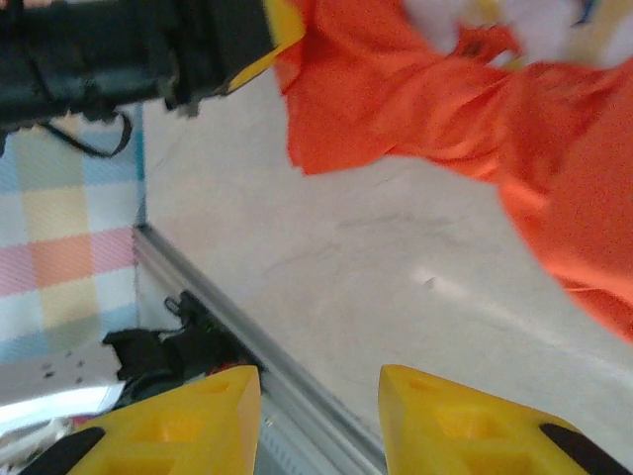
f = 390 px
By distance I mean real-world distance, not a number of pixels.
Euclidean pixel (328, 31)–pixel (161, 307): 22.5 inches
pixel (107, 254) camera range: 28.0 inches
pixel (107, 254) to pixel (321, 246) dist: 20.8 inches
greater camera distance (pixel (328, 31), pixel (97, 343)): pixel (97, 343)
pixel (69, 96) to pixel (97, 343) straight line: 12.3 inches
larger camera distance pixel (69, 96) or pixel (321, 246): pixel (321, 246)
